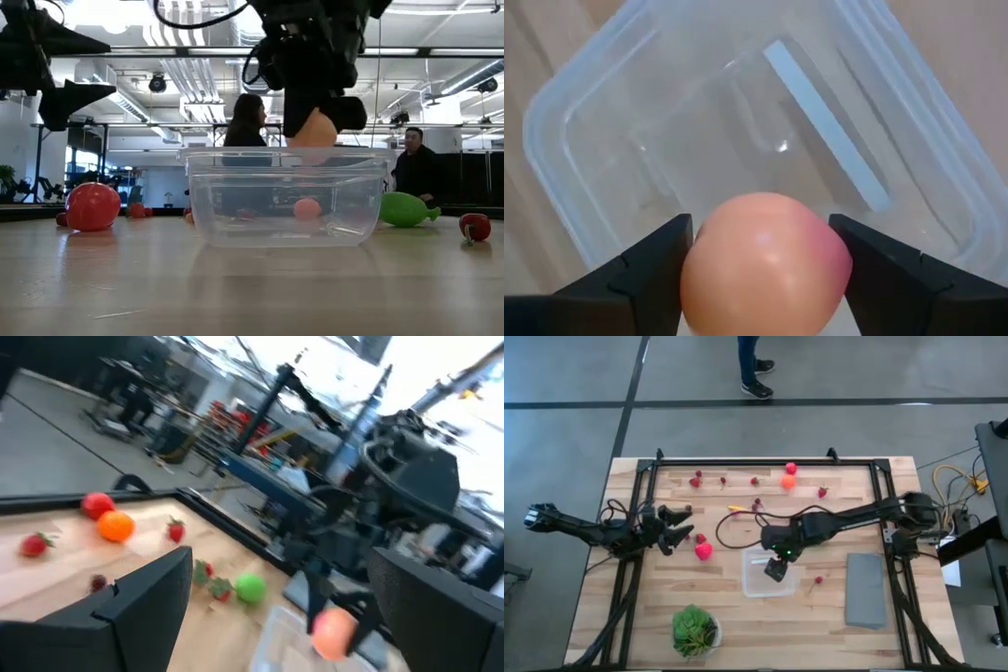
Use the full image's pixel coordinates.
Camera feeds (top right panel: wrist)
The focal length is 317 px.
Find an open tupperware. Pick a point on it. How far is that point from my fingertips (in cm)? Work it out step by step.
Where the fingertips would meet: pixel (769, 227), depth: about 10.9 cm
Open tupperware: pixel (750, 136), depth: about 19.5 cm
Ahead = object depth - fingertip depth = 19.5 - 10.9 = 8.6 cm
Right of the fingertips: about -0.3 cm
Down from the fingertips: about -4.1 cm
Total distance = sqrt(ahead^2 + right^2 + down^2) = sqrt(8.6^2 + (-0.3)^2 + (-4.1)^2) = 9.5 cm
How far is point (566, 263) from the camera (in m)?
0.25
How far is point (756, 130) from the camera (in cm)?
19.3
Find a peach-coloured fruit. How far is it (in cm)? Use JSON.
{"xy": [763, 267], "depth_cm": 8.0}
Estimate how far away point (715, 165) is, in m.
0.20
